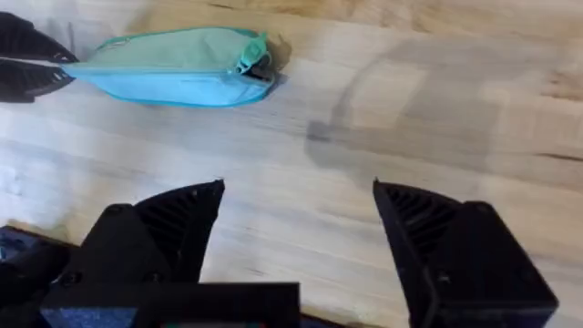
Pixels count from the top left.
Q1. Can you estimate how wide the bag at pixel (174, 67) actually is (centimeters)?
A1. about 8cm

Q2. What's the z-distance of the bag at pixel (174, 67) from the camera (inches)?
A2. about 13in

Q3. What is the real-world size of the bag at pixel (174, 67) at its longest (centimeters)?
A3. about 22cm

